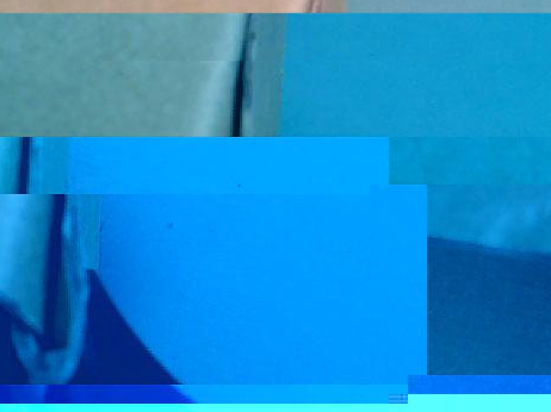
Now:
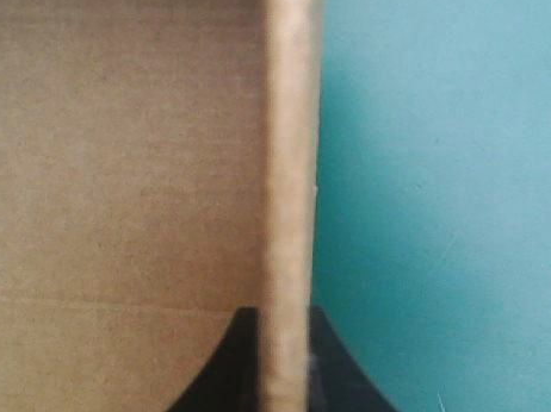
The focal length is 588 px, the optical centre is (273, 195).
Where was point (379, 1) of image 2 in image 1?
out of view
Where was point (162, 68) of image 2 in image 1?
out of view
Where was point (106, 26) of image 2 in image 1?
out of view
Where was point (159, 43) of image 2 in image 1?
out of view
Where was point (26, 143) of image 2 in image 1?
out of view
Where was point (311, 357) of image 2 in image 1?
on the gripper
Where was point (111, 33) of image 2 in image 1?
out of view
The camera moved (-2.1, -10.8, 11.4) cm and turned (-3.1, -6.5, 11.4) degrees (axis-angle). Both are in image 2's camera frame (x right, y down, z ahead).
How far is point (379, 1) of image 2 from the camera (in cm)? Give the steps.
Same point in image 1: out of view, so can't triangulate
Depth ≈ 22.2 cm
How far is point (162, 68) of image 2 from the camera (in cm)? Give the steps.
Same point in image 1: out of view, so can't triangulate
Depth ≈ 16.1 cm
